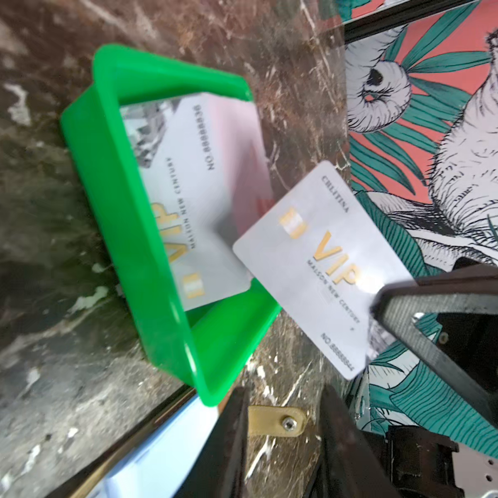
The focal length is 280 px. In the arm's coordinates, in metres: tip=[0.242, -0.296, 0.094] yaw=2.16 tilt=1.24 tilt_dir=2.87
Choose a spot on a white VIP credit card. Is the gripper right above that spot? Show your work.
White VIP credit card: at (316, 251)
Where the gripper would land: (118, 377)
Gap right in the image ≈ 0.026 m
Gap up in the image ≈ 0.051 m
Image right, in the arm's axes = (cos(yaw), sin(yaw)) = (cos(2.16), sin(2.16)) = (-0.556, 0.831)
Image up, in the arm's axes = (-sin(yaw), cos(yaw)) = (-0.831, -0.556)
Move = gap right * image right + gap up * image up = 0.026 * (-0.556, 0.831) + 0.051 * (-0.831, -0.556) = (-0.057, -0.007) m
Goal = tip + move = (0.242, -0.296) + (-0.057, -0.007) = (0.185, -0.303) m
Length of the move = sqrt((-0.057)^2 + (-0.007)^2) = 0.057 m
Lined up (within 0.02 m)? 0.057 >= 0.02, so no
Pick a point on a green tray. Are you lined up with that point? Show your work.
Green tray: at (233, 322)
Where the gripper would land: (118, 377)
Gap right in the image ≈ 0.055 m
Gap up in the image ≈ 0.020 m
Image right, in the arm's axes = (cos(yaw), sin(yaw)) = (cos(2.16), sin(2.16)) = (-0.556, 0.831)
Image up, in the arm's axes = (-sin(yaw), cos(yaw)) = (-0.831, -0.556)
Move = gap right * image right + gap up * image up = 0.055 * (-0.556, 0.831) + 0.020 * (-0.831, -0.556) = (-0.047, 0.035) m
Goal = tip + move = (0.242, -0.296) + (-0.047, 0.035) = (0.195, -0.261) m
Length of the move = sqrt((-0.047)^2 + 0.035^2) = 0.059 m
Lined up (within 0.02 m)? 0.059 >= 0.02, so no
